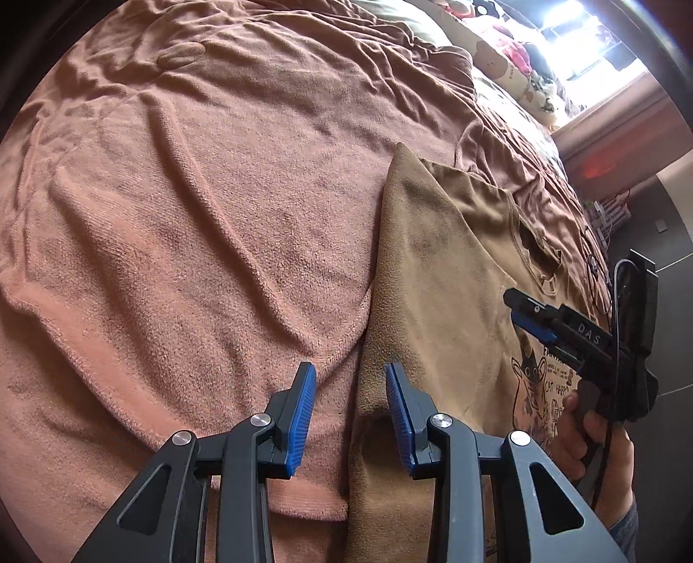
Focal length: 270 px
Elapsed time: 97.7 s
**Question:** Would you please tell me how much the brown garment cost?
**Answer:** Can't tell from the photo.

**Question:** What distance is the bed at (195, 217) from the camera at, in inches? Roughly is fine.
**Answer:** around 5 inches

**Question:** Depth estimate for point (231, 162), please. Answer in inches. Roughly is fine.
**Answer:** around 6 inches

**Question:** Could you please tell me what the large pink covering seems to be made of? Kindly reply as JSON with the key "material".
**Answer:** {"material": "soft, plush fabric"}

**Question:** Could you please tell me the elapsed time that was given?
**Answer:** 97.7 s

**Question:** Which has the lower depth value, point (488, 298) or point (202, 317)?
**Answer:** point (202, 317)

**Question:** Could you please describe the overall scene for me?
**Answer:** A brown garment with a printed design lies partly folded on a rumpled pink cover. Gripper jaws with blue pads reach in from the bottom, and a hand on the right holds another gripper device. Bright light comes in at the upper right, near some plush-looking items.

